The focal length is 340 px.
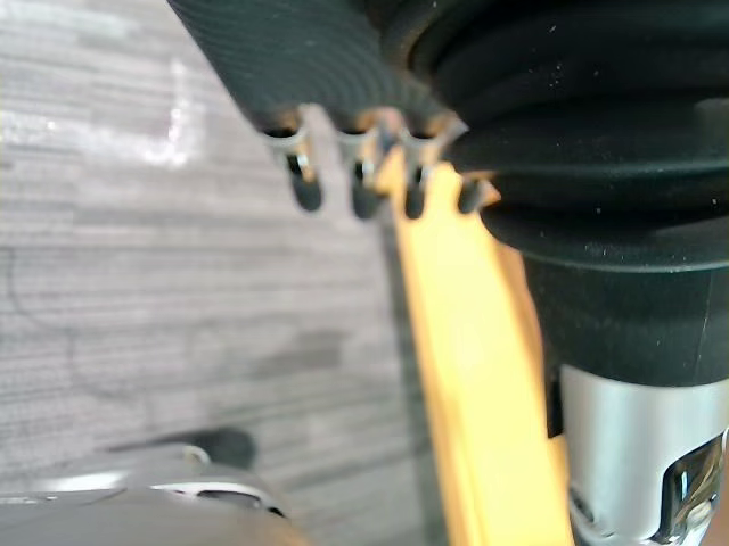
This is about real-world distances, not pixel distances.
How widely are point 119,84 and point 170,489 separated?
738 millimetres

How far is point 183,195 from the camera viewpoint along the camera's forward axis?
2.011 ft

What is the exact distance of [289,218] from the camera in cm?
68.2

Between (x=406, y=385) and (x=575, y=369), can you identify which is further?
(x=406, y=385)

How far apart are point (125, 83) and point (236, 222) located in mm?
323

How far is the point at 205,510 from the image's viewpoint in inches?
6.37

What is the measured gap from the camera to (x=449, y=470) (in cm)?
44.6

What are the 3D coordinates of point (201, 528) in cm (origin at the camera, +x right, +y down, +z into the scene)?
(-7.3, 10.4, 14.8)

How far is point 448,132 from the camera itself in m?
0.12

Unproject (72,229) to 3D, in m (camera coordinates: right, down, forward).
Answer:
(-0.458, -0.084, 0.528)

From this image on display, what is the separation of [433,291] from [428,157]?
38.2cm

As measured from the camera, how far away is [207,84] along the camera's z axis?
2.313 ft

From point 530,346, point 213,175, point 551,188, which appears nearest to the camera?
point 551,188

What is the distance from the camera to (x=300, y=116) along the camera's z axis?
11.3 cm

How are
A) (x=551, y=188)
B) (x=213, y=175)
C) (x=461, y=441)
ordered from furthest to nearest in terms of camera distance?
(x=213, y=175)
(x=461, y=441)
(x=551, y=188)

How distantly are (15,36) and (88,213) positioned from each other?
14.17 inches

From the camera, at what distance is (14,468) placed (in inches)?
16.47

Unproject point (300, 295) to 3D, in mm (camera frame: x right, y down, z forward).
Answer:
(-134, 20, 632)

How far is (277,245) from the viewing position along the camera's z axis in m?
0.65

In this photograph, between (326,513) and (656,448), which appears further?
(326,513)

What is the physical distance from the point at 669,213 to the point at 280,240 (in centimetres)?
65.1

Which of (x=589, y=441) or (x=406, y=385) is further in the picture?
(x=406, y=385)

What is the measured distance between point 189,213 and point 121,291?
16.9 cm
